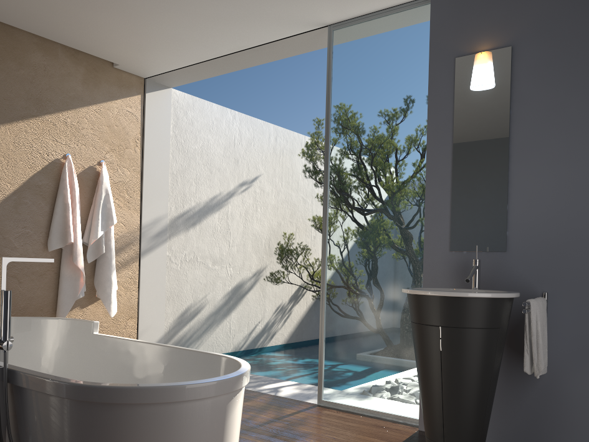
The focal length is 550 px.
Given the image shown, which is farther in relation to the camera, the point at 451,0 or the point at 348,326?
the point at 348,326

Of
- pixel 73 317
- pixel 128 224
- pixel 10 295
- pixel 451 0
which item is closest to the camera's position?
pixel 10 295

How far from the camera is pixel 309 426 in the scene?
3.65m

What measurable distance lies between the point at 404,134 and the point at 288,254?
3.33 metres

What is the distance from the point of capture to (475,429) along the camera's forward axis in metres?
2.92

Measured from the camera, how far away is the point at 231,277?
681cm

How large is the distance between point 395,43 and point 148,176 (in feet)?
9.68

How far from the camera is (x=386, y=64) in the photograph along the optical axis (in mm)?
4176

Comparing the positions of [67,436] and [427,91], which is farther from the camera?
[427,91]

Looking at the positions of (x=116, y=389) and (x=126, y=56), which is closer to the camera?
(x=116, y=389)

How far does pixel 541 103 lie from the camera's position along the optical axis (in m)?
3.38

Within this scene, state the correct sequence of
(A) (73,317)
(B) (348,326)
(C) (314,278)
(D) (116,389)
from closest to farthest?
(D) (116,389), (B) (348,326), (A) (73,317), (C) (314,278)

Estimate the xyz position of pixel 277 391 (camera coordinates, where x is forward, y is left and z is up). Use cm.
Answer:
(468, 15, -148)

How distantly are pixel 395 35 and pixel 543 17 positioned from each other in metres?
1.05

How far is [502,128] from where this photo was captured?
3.50 metres

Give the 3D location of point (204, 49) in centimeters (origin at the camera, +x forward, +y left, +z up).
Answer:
(505, 81, 152)

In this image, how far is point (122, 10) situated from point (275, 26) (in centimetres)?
118

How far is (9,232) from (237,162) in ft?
9.80

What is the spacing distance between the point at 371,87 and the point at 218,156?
2889 mm

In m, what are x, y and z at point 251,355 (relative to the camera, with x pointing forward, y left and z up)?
(6.89, 0.55, -1.70)

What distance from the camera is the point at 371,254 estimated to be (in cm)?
411

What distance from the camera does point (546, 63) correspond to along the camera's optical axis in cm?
339

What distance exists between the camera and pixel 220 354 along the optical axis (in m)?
2.66
